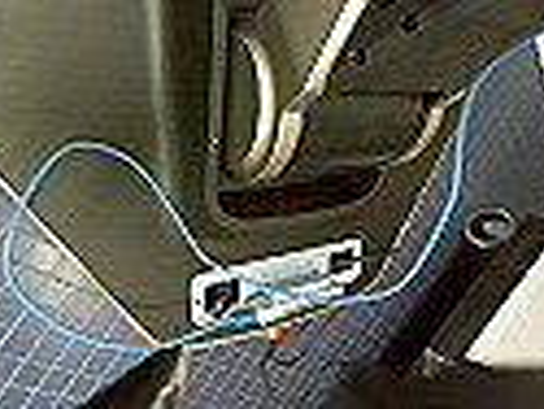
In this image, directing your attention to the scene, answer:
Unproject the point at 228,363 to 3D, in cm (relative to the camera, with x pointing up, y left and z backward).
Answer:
(-36.6, 10.1, -88.2)

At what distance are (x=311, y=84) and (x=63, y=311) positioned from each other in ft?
1.94

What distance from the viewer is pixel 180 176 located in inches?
12.43

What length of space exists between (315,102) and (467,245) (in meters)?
1.25

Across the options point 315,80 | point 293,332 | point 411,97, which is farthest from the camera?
point 293,332

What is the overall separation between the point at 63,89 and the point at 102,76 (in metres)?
0.03

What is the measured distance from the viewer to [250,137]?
0.28 meters

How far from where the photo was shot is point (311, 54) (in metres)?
0.24

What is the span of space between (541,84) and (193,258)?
1305 mm

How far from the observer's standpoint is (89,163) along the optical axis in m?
0.28

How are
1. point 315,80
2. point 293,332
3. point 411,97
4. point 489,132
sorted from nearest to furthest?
point 315,80 < point 411,97 < point 293,332 < point 489,132

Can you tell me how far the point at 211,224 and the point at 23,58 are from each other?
0.19 m

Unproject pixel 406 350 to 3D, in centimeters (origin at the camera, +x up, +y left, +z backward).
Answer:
(-48.5, -44.4, -133.1)

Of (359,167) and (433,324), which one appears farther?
(433,324)

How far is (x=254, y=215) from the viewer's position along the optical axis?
352mm

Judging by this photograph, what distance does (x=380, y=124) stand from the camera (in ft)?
1.02

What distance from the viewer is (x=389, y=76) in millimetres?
277

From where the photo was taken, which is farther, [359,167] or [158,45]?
[359,167]

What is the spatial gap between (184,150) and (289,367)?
85.1 centimetres

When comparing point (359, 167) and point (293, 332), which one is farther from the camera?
point (293, 332)

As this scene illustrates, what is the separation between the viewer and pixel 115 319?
685mm

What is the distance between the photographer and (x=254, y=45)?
264 millimetres

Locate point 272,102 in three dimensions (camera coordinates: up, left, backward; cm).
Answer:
(6.7, 0.1, -26.0)
